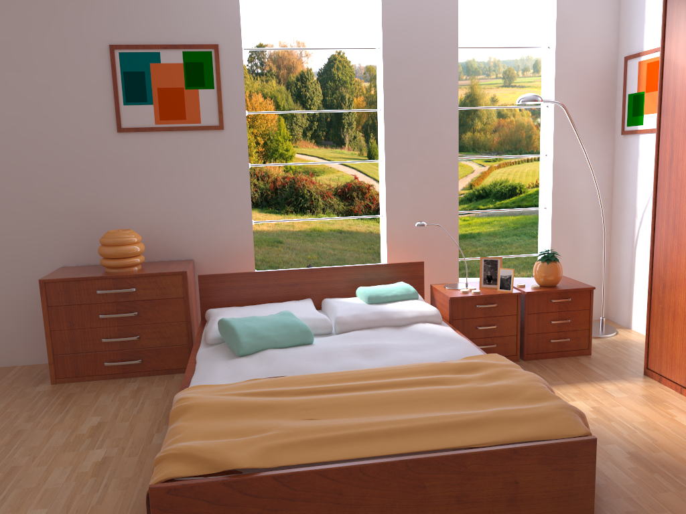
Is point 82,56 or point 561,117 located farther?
point 561,117

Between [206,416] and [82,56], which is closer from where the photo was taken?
[206,416]

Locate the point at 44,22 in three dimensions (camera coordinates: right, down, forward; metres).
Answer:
(-1.76, -1.38, 3.50)

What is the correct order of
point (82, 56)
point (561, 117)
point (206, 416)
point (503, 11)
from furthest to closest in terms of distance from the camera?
1. point (503, 11)
2. point (561, 117)
3. point (82, 56)
4. point (206, 416)

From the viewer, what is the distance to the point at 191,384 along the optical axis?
2.55m

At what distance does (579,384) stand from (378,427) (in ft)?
5.38

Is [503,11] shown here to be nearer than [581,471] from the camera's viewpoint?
No

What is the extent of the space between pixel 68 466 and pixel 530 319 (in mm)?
2542

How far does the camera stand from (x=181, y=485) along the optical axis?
5.77ft

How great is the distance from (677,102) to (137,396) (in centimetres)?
315

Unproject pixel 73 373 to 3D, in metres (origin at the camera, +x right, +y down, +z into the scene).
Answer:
(-1.56, 0.67, 3.45)

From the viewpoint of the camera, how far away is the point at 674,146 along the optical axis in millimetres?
2944

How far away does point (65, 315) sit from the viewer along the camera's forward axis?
3.39 m

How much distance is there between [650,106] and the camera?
3.77 m

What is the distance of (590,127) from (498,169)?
6.06 ft

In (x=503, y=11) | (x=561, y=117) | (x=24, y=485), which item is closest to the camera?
(x=24, y=485)

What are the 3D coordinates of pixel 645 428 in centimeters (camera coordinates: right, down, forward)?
(135, 77, 265)

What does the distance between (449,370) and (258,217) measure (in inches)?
148

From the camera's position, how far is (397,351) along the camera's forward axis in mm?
2868

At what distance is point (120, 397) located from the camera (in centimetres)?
321

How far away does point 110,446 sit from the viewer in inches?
104

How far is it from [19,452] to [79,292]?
101 centimetres

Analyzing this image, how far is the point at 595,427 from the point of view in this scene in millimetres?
2676
